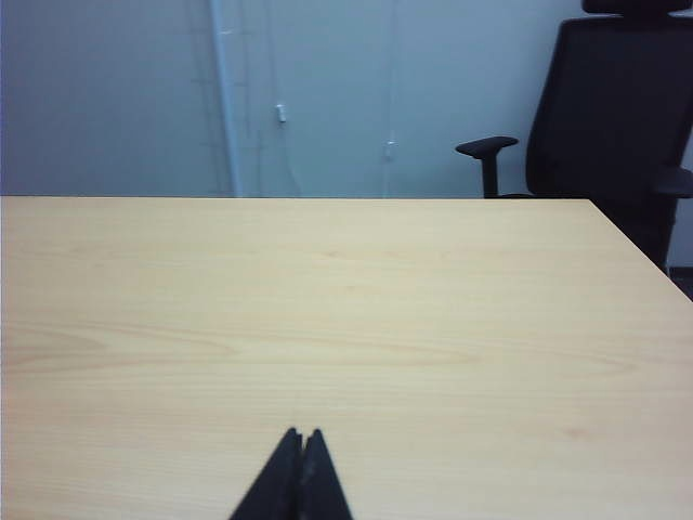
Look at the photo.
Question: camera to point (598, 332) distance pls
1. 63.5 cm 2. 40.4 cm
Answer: 2. 40.4 cm

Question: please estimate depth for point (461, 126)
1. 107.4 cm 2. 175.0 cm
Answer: 2. 175.0 cm

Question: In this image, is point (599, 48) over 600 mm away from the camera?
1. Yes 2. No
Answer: 1. Yes

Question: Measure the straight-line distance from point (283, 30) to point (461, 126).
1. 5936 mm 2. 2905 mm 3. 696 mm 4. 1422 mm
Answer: 3. 696 mm

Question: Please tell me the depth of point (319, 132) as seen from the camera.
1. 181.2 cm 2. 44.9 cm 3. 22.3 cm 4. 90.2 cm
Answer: 1. 181.2 cm

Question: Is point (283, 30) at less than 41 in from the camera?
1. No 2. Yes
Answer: 1. No

